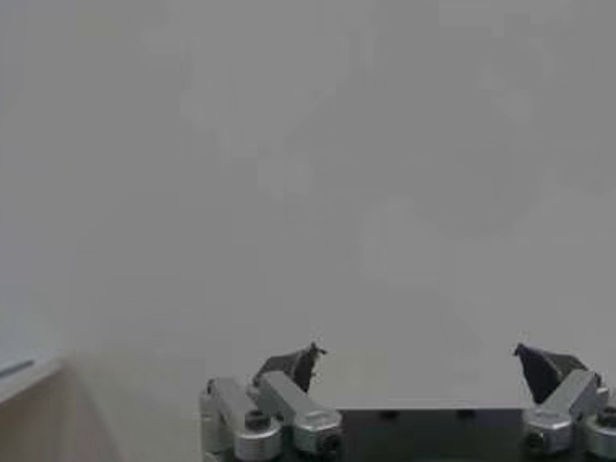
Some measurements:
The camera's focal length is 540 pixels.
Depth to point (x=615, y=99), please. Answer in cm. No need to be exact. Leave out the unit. 53
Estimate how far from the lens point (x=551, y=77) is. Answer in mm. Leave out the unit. 539
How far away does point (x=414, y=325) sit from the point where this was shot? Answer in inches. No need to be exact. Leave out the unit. 24
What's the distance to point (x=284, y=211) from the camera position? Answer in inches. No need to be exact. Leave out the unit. 24
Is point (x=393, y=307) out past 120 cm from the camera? No
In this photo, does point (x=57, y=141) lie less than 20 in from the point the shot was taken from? No
